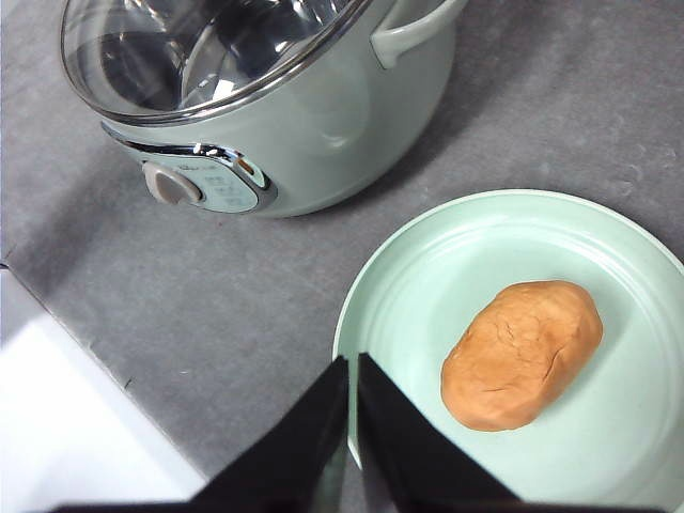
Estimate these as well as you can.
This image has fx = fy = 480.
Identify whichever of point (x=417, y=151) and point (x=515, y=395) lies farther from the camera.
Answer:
Point (x=417, y=151)
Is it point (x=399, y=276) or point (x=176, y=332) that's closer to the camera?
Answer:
Point (x=399, y=276)
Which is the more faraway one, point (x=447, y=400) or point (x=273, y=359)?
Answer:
Point (x=273, y=359)
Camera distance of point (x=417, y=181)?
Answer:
Approx. 34.8 centimetres
